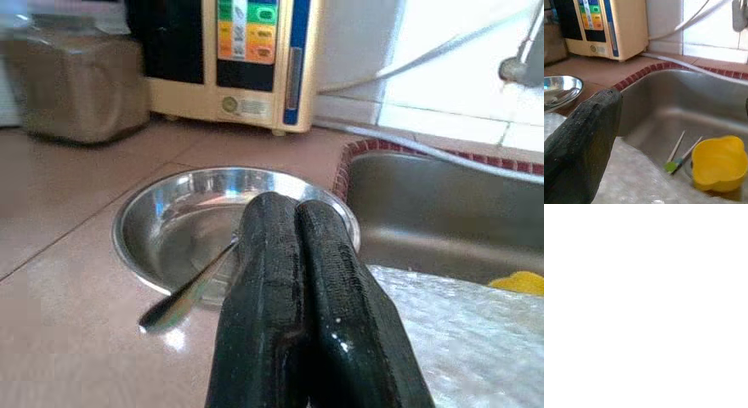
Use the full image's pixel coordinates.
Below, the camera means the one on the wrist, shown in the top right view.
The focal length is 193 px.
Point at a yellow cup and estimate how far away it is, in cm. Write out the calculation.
Position in the image: (720, 163)
Edges: (719, 137), (721, 192)
Size in pixels = √((721 - 719)² + (192 - 137)²) = 55 px
Physical size ≈ 11.1 cm
Depth = focal length · physical size / size in pixels = 193 · 11.1 / 55 = 39.0 cm
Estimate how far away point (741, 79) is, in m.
0.460
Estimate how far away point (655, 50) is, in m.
0.654
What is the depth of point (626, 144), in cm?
22.4
